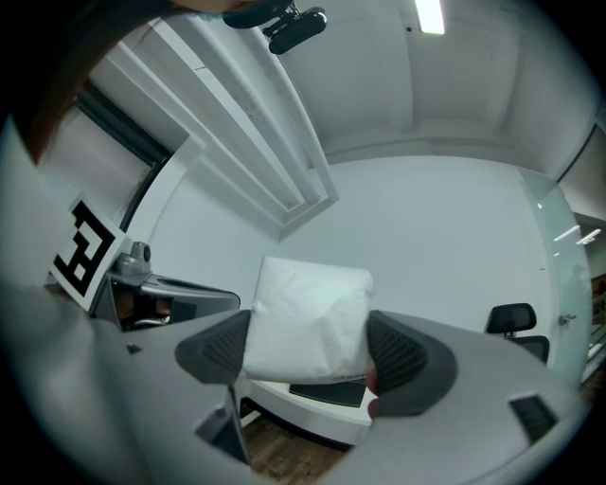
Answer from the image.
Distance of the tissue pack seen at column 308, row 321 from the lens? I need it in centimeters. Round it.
Approx. 7 cm.
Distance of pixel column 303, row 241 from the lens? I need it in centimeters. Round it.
Approx. 124 cm.
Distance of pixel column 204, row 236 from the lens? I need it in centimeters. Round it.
Approx. 74 cm.
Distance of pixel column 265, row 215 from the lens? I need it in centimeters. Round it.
Approx. 120 cm.
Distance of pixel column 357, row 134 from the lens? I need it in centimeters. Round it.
Approx. 176 cm.
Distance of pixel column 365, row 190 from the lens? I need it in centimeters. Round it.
Approx. 117 cm.
